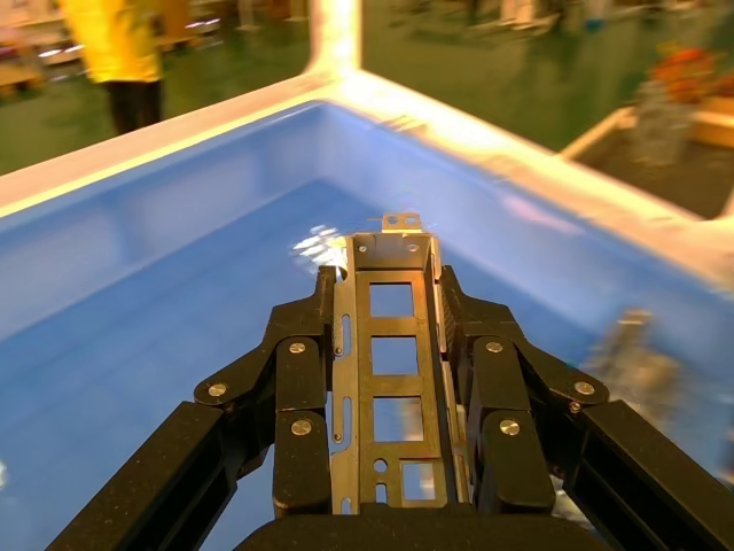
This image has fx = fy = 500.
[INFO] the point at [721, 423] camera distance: 24.7 cm
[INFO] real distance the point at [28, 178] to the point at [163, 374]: 29.2 cm
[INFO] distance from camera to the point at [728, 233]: 42.2 cm
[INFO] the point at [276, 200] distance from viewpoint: 43.8 cm
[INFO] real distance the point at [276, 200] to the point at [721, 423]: 34.8 cm
